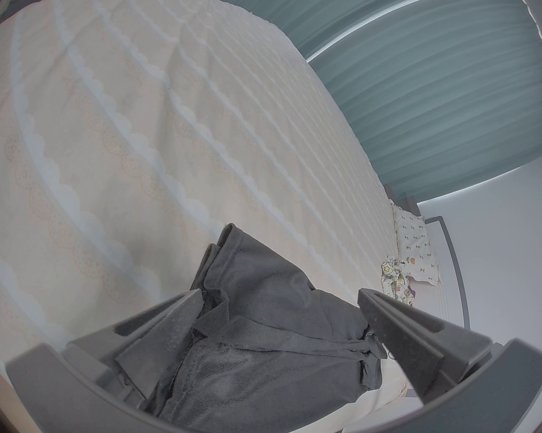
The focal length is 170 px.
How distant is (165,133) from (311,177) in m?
0.277

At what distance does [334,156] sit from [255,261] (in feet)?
1.519

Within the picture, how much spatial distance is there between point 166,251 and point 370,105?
1624 mm

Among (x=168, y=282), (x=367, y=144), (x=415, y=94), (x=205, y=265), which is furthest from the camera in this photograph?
(x=367, y=144)

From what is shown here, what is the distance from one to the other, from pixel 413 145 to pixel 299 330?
69.40 inches

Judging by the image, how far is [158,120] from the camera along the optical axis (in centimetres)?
14.2

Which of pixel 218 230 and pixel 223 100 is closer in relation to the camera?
pixel 218 230

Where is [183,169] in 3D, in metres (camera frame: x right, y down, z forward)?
(-0.088, -0.046, 0.156)

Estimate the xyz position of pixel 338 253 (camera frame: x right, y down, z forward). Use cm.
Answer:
(14.2, 7.9, 34.2)

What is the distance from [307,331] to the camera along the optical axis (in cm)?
19.9

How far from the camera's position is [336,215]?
0.384 meters

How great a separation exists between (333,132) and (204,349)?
71.4 centimetres

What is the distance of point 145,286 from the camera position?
0.354ft

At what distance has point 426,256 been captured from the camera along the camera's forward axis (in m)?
1.004

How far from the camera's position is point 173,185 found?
0.476 feet

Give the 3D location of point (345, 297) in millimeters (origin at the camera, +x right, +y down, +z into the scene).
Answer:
(156, 172, 321)

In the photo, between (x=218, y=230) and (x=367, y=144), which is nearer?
(x=218, y=230)

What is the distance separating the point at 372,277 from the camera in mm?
474

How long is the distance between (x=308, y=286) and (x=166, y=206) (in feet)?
0.671

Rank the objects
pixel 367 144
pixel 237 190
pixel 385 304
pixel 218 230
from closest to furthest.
pixel 385 304, pixel 218 230, pixel 237 190, pixel 367 144

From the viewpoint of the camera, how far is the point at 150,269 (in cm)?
11.5

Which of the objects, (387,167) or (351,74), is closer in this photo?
(351,74)

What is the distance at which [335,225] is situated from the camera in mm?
364
